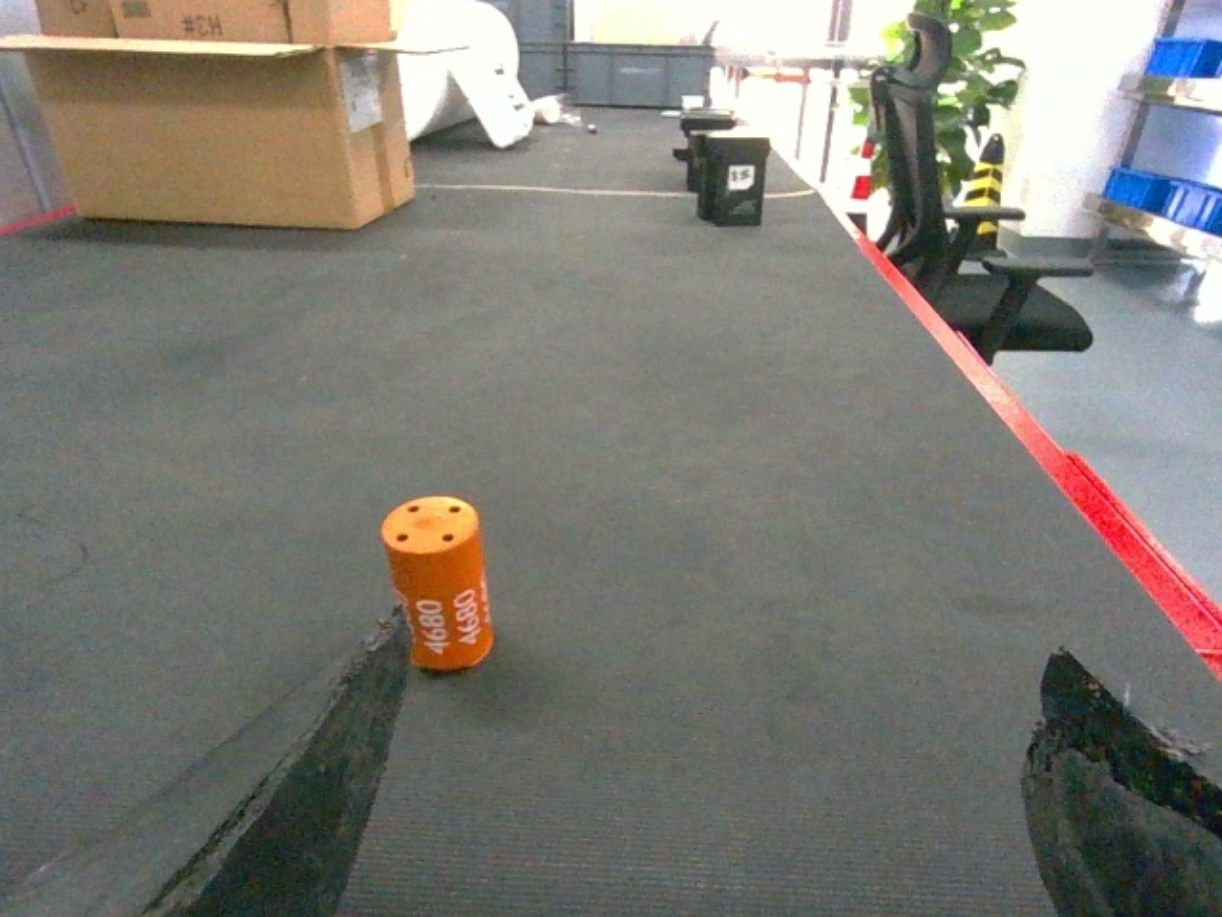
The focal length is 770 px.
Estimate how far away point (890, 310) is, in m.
0.895
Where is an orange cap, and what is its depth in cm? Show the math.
Position in the image: (440, 583)
Endpoints: (425, 498), (454, 669)
Span in pixels = √((454 − 425)² + (669 − 498)²) = 173 px
Real span ≈ 8.6 cm
Distance from the camera = focal length × real span ÷ span in pixels = 770 × 8.6 ÷ 173 = 38.3 cm
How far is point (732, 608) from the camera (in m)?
0.432
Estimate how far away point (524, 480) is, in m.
0.546
